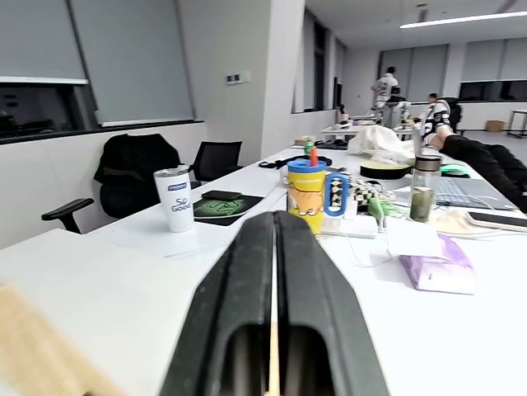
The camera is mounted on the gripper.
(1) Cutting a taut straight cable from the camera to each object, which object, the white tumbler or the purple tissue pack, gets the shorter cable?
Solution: the purple tissue pack
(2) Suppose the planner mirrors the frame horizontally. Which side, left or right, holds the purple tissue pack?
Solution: left
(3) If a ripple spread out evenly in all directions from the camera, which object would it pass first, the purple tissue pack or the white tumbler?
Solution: the purple tissue pack
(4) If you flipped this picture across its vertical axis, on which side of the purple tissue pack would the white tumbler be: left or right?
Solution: right
